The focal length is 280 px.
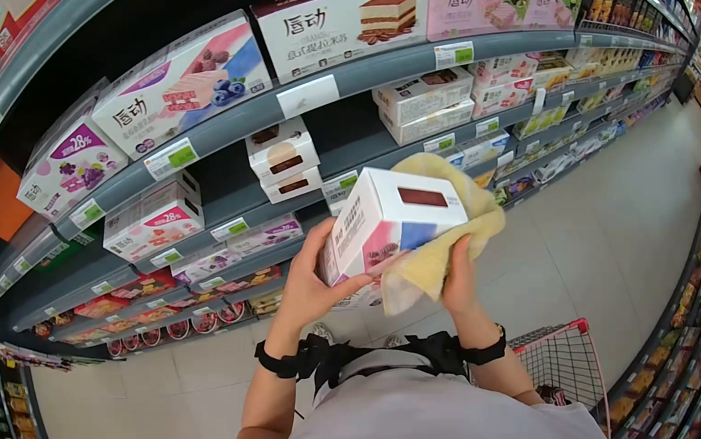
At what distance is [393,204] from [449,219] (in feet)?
0.204

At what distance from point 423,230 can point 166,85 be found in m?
0.321

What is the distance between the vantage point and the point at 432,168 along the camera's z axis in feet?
1.016

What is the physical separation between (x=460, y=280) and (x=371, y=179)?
0.467 ft

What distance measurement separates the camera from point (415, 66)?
371 mm

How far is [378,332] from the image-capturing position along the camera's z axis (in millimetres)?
1210

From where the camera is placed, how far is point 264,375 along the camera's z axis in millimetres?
313

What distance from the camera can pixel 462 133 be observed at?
1.935 feet

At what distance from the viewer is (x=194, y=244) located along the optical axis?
53.9 cm

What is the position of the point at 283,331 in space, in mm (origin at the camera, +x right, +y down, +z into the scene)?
(-79, 135, 311)

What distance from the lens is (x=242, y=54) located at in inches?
10.46

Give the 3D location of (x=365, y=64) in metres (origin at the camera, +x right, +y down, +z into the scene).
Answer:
(0.024, -0.215, 0.346)

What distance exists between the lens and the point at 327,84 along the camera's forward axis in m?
0.340

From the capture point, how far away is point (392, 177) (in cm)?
25.4

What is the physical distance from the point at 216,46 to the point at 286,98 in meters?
0.120

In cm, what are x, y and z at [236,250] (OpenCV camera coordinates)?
(-29.8, 8.3, 69.0)

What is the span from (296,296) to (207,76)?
27.9cm

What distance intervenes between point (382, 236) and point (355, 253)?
0.116 feet

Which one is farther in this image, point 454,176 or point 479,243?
point 454,176
